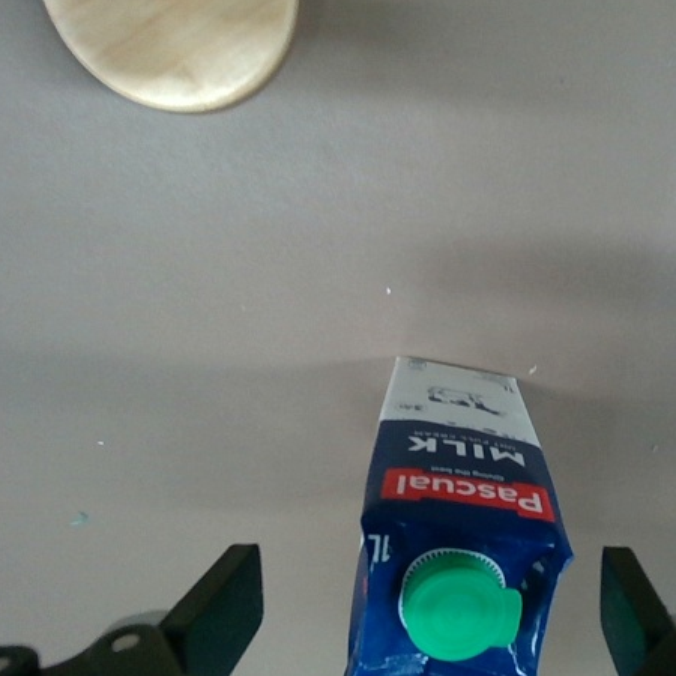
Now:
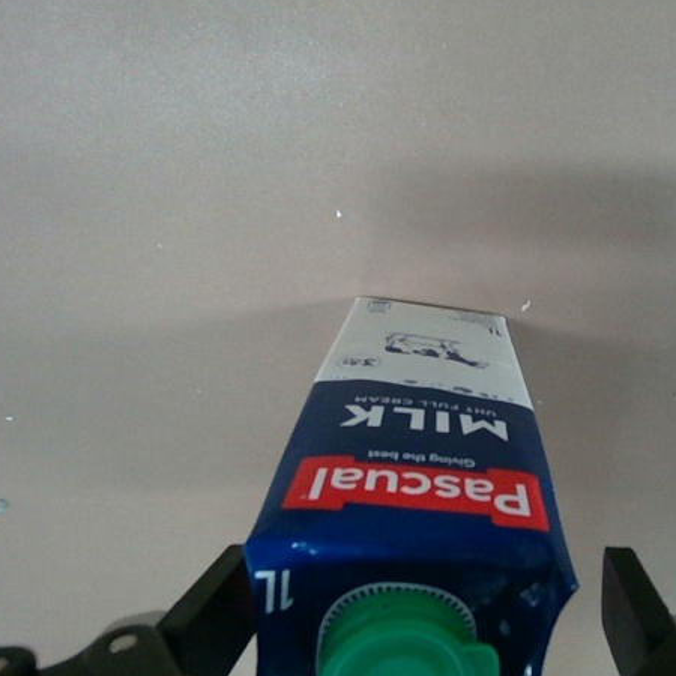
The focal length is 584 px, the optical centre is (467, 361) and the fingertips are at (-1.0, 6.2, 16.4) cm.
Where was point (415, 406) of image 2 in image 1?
[458, 440]
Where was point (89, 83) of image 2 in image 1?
[207, 185]
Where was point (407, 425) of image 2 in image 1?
[455, 452]
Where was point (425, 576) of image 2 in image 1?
[474, 546]
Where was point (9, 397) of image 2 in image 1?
[103, 425]
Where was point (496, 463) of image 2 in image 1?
[518, 479]
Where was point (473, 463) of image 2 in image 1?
[503, 478]
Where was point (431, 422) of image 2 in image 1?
[471, 451]
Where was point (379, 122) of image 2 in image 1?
[424, 221]
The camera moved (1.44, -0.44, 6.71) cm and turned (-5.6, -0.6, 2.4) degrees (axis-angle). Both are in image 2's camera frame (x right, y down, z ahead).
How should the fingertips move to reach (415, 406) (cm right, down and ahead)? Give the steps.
In image 1: (458, 440)
Lens distortion: small
Without the rotation = (458, 440) rotated by (5.6, 0.6, -2.4) degrees = (466, 383)
Parallax in x = 466 - 415 = 51 px
Pixels from centre = 466 - 467 = -1 px
Depth = (focal length * move right - pixels from centre * move ahead) / parallax = (584 * 1.44 - (-1) * 6.71) / 51 = (840.96 - (-6.71)) / 51 = 847.67 / 51 = 16.6 cm
Right of the camera = (x - centre x) * depth / focal length = (415 - 467) * 16.6 / 584 = -1.5 cm
Down from the camera = (y - centre y) * depth / focal length = (406 - 361) * 16.6 / 584 = 1.3 cm
Offset = (right, down, depth) - fingertips = (-1.5, 1.3, 16.6) - (-1.0, 6.2, 16.4) = (-0.5, -4.9, 0.2) cm
Is that point where the fingertips would close? no
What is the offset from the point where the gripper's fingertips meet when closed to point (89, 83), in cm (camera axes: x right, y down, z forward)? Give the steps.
In image 1: (207, 185)
Lens distortion: small
Without the rotation = (207, 185) rotated by (5.6, 0.6, -2.4) degrees = (197, 133)
Parallax in x = 197 - 89 = 108 px
Pixels from centre = 197 - 467 = -270 px
Depth = (focal length * move right - pixels from centre * move ahead) / parallax = (584 * 1.44 - (-270) * 6.71) / 108 = (840.96 - (-1811.7)) / 108 = 2652.66 / 108 = 24.6 cm
Right of the camera ~ -16.2 cm
Down from the camera ~ -11.8 cm
Offset = (right, down, depth) - fingertips = (-16.2, -11.8, 24.6) - (-1.0, 6.2, 16.4) = (-15.2, -18.0, 8.2) cm
Is that point where the fingertips would close? no
